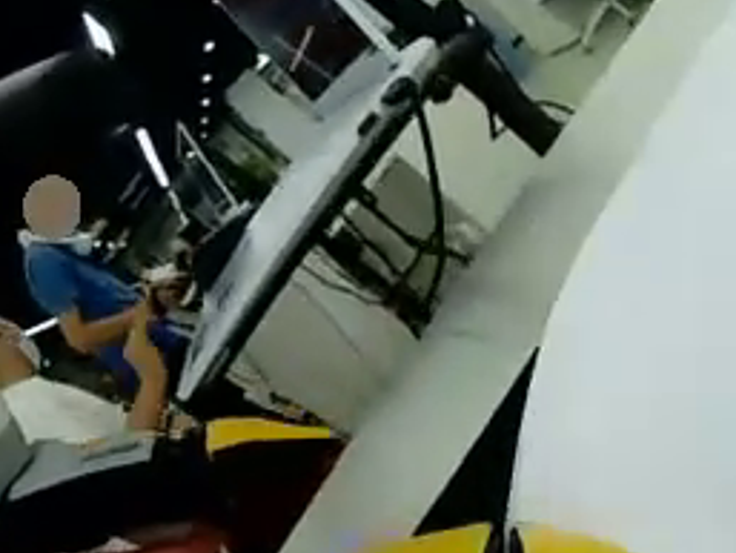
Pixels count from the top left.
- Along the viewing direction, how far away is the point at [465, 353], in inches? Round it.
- 14 in
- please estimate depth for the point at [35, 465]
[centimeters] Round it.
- 20 cm
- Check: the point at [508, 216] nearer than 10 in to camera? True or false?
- False
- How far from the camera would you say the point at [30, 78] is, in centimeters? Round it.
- 136 cm
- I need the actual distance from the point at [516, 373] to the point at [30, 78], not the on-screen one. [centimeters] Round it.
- 155 cm
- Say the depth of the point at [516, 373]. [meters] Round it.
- 0.29 m
